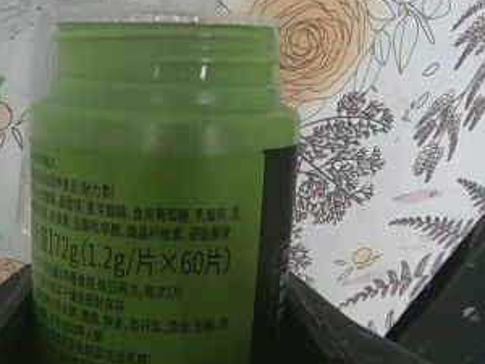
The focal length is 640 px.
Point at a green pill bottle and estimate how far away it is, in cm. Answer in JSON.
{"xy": [164, 136], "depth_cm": 9.5}
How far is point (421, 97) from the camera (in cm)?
20.1
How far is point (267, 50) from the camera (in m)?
0.102
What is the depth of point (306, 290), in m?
0.123
